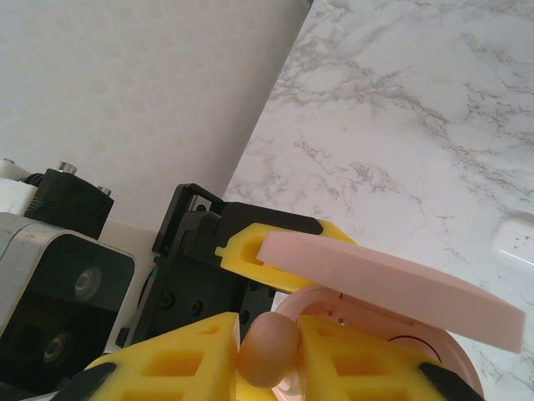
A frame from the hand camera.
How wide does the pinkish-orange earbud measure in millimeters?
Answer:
14
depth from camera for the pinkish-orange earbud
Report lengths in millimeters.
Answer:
81
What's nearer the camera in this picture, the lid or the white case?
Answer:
lid
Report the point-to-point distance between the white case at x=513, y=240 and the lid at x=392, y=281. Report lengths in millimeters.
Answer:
353
